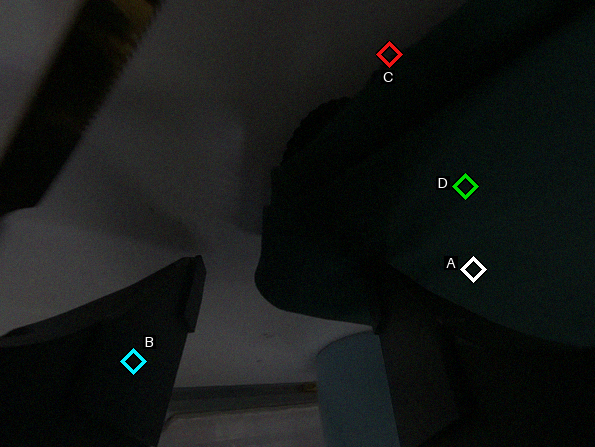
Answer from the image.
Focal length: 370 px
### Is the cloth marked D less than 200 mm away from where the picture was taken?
yes

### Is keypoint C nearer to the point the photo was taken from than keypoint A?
yes

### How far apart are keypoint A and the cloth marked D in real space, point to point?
~67 mm

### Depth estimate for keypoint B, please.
~95 mm

